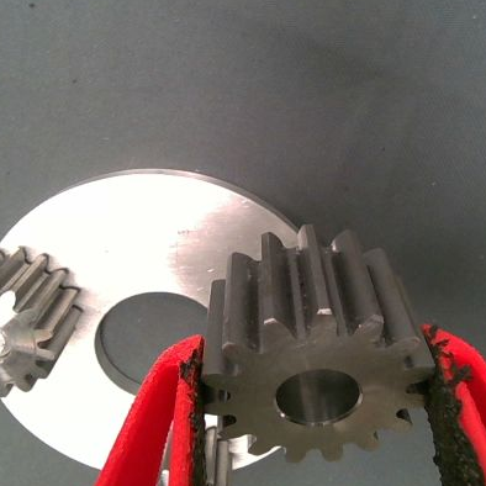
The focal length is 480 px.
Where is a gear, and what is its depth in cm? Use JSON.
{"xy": [317, 362], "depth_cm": 8.0}
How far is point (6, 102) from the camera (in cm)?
15.1
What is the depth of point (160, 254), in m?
0.166
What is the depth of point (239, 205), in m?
0.163
